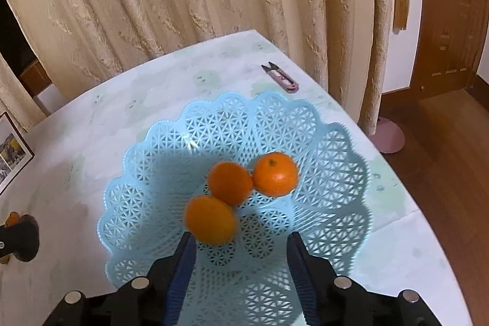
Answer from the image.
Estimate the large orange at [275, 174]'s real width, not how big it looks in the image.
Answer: 3.7 cm
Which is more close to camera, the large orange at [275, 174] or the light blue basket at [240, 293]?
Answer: The light blue basket
